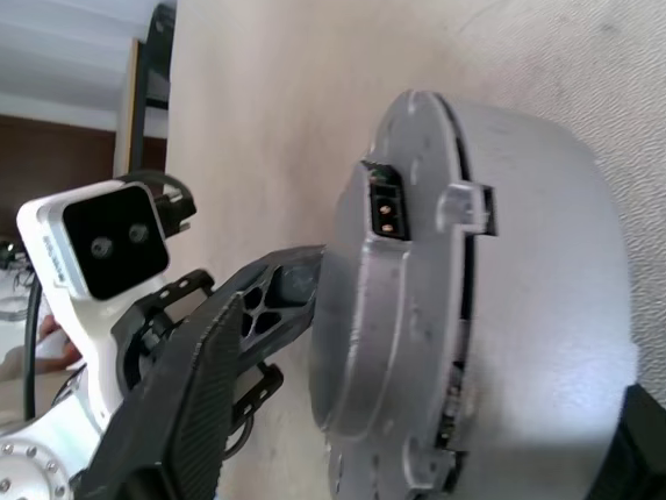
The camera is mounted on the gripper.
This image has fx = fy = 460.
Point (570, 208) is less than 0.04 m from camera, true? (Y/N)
N

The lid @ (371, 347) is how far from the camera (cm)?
8.1 cm

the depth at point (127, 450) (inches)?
2.4 in

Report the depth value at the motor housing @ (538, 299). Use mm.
65 mm

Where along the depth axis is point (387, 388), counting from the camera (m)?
0.082 m

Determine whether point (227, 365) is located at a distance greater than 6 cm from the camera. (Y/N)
Y

